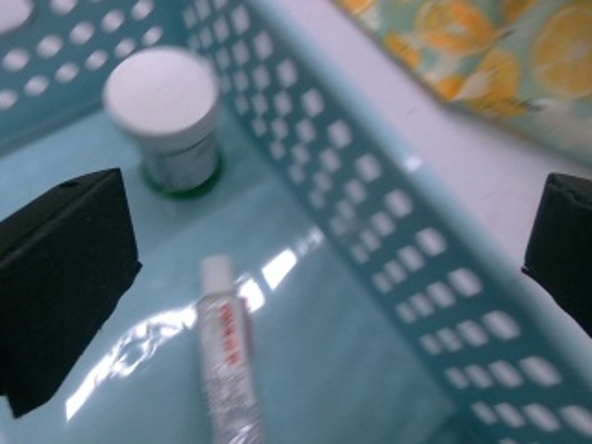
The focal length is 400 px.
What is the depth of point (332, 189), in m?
0.156
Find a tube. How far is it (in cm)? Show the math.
Location: (224, 356)
Opposite edges: (201, 355), (250, 347)
Apparent size = √((250 - 201)² + (355 - 347)²) = 50 px
Real size ≈ 1.8 cm
Distance = focal length × real size / apparent size = 400 × 1.8 / 50 = 14.4 cm
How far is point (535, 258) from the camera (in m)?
0.094
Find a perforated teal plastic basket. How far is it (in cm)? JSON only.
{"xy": [428, 250], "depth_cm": 12.3}
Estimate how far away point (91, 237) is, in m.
0.074
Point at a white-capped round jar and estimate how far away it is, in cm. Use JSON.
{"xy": [165, 102], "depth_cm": 14.6}
